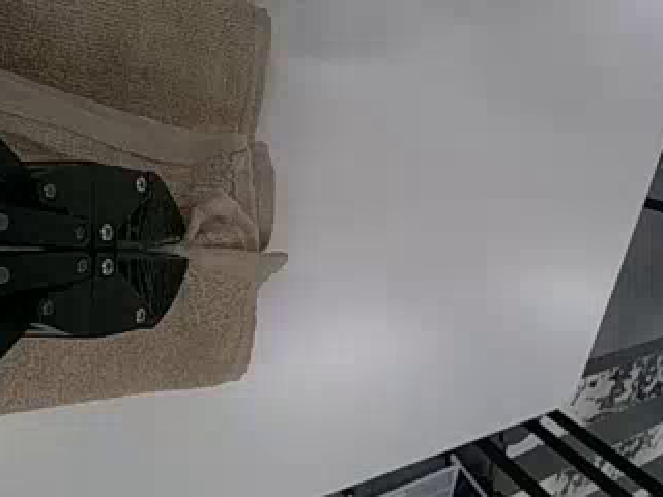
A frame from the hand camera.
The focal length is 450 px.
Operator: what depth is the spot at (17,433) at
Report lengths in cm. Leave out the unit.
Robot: 27.4
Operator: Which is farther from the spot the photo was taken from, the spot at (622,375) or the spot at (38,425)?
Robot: spot at (622,375)
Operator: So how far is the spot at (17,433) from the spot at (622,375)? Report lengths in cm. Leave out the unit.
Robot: 317.1
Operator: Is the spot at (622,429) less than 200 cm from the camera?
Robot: No.
